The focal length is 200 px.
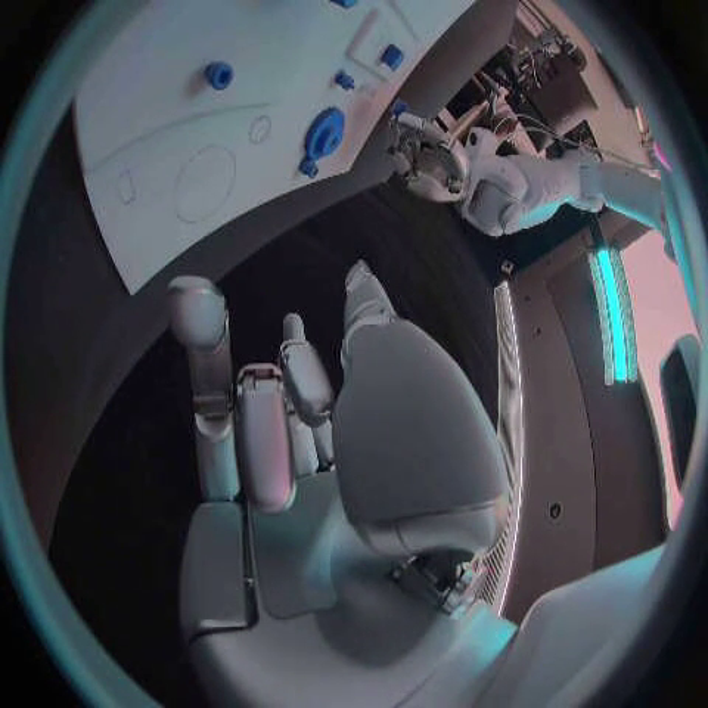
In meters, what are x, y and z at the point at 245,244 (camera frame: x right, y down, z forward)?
(-0.152, -0.130, 0.254)

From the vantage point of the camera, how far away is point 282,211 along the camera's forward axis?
0.279 meters

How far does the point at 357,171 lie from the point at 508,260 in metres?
2.939

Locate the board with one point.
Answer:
(164, 133)

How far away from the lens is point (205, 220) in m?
0.147

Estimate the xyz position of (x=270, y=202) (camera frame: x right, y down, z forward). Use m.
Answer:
(-0.110, -0.171, 0.238)

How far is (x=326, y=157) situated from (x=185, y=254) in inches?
8.85

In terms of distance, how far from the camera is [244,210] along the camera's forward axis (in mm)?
190

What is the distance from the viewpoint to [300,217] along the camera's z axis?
0.346 meters

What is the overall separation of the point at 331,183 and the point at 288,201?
0.121 m

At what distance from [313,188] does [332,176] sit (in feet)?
0.162

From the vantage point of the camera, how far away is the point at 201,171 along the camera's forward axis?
0.347 ft

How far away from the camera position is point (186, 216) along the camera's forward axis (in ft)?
0.402

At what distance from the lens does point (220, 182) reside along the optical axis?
13.1 centimetres

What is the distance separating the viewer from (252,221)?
0.235 metres
